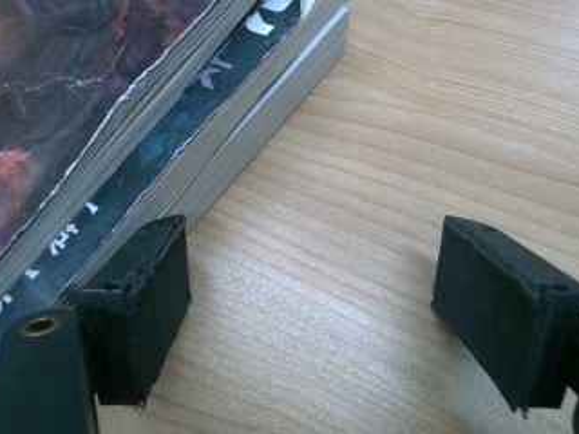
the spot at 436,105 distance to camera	139 millimeters
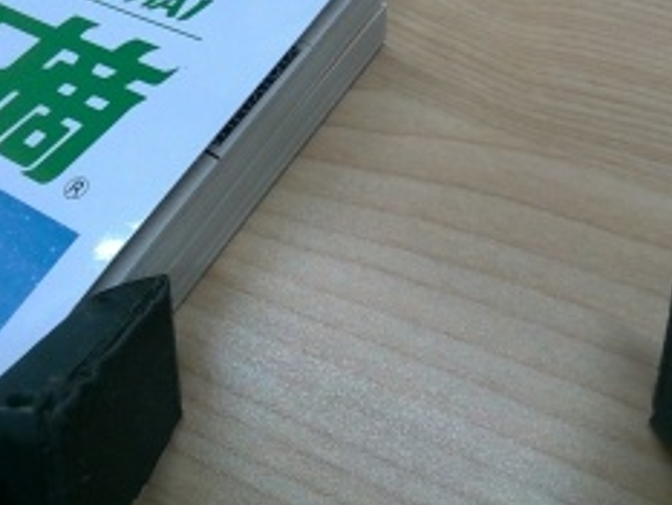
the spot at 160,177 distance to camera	95 millimeters
